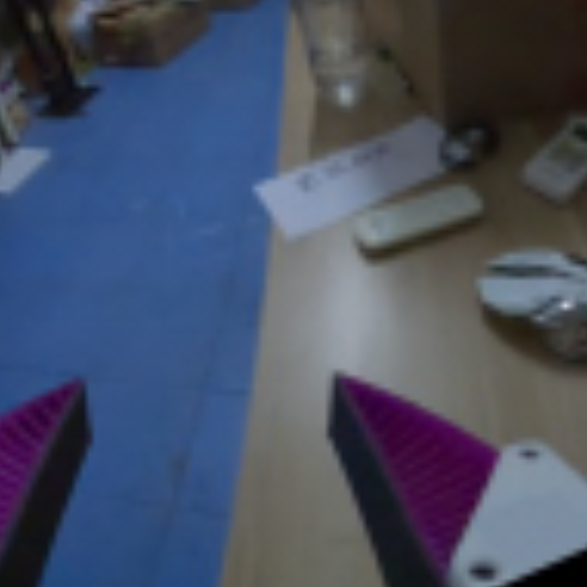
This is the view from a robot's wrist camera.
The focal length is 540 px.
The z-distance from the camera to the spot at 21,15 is 198.5 cm.
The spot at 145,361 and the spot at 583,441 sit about 114.0 cm from each other.
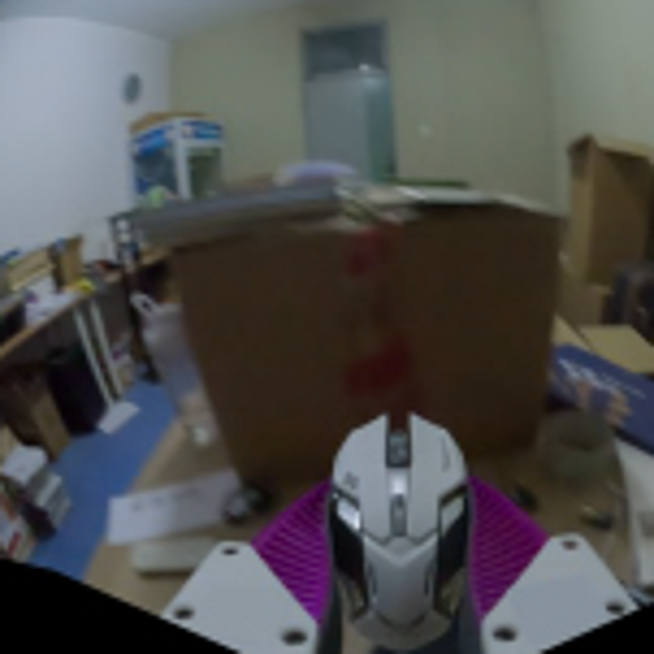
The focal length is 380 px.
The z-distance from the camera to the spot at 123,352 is 244.1 cm.
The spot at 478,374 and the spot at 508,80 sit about 377.4 cm from each other.
